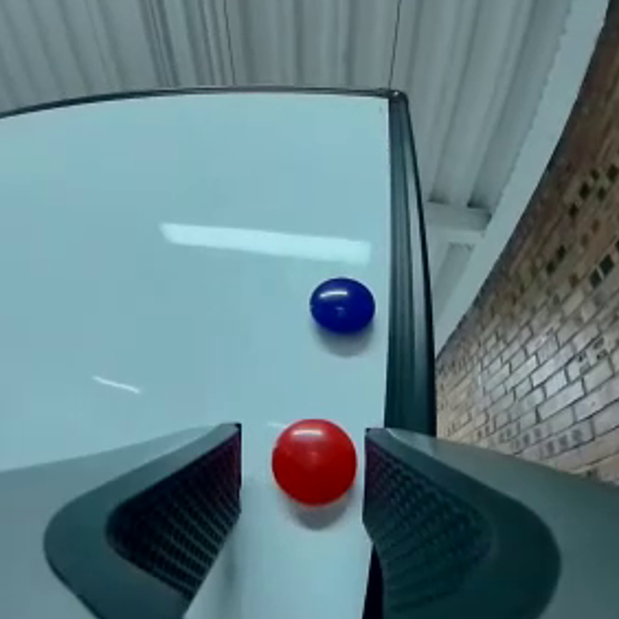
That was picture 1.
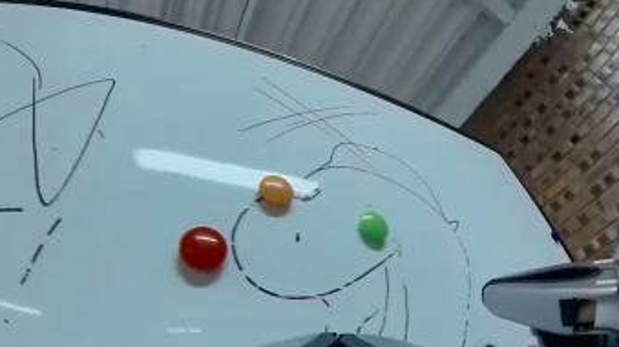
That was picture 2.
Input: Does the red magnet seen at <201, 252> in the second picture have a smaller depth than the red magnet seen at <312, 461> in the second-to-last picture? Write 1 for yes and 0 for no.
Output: 0
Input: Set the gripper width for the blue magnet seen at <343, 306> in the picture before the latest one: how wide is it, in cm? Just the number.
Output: 2.8
